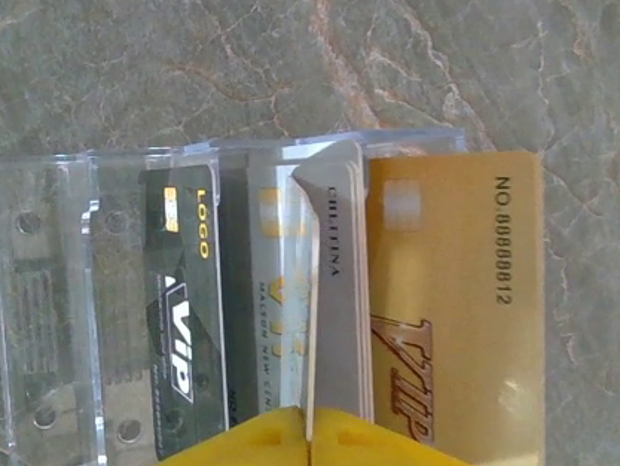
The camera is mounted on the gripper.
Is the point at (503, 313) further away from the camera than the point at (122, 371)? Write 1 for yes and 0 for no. 0
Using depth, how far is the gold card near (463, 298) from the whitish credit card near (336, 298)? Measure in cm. 2.5 cm
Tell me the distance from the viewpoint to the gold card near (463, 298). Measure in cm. 11.3 cm
